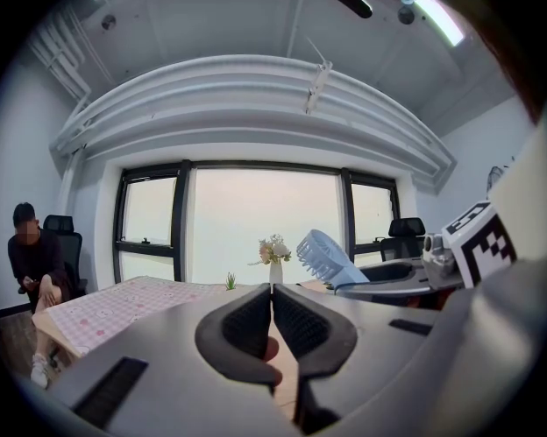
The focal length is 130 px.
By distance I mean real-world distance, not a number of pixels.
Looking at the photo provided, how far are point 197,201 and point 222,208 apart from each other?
267mm

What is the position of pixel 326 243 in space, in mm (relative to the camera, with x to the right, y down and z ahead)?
(72, 33, 171)

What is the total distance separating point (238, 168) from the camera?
126.4 cm

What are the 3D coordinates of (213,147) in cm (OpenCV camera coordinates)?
(-50.4, -60.1, 98.1)

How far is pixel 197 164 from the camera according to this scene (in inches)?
46.41

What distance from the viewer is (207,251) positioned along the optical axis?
115.8cm

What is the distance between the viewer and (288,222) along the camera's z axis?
1.280 m

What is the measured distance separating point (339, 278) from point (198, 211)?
1.330 m

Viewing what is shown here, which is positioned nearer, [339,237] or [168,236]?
[168,236]

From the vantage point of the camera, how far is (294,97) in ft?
2.398

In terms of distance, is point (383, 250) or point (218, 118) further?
point (383, 250)

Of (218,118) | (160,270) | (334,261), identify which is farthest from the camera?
(160,270)

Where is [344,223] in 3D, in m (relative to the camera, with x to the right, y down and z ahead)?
(0.750, 0.056, 1.315)

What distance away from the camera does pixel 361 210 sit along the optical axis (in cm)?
137.4

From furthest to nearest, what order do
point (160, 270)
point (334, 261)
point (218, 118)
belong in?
point (160, 270) > point (218, 118) > point (334, 261)

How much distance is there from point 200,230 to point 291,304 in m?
1.305

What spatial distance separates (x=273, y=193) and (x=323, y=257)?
3.893 feet

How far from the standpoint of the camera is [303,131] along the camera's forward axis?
3.403ft

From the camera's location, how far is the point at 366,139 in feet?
3.636

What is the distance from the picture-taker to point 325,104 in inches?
29.99

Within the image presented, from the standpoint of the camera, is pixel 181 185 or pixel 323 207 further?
pixel 323 207

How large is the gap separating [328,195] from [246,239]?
0.967m

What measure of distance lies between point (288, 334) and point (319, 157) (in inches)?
52.48
